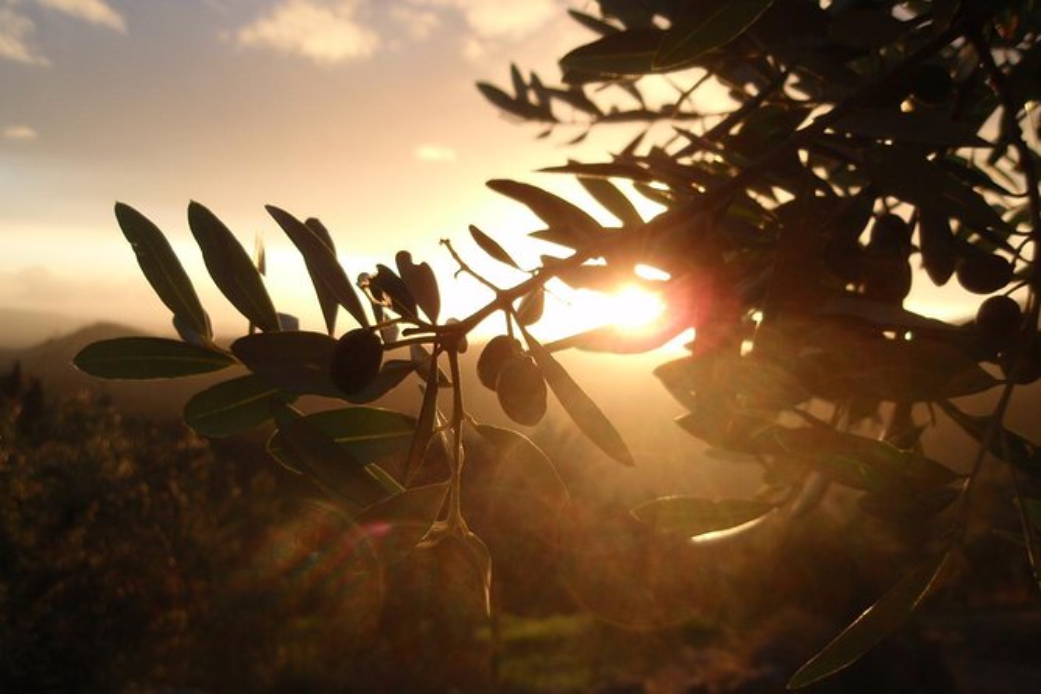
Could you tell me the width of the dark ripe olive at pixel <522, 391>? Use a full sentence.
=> Width-wise, the dark ripe olive at pixel <522, 391> comes in at 0.5 inches.
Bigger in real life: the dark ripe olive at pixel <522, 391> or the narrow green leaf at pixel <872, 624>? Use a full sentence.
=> Regardless of how they appear in the image, the bigger of the dark ripe olive at pixel <522, 391> and the narrow green leaf at pixel <872, 624> is the narrow green leaf.
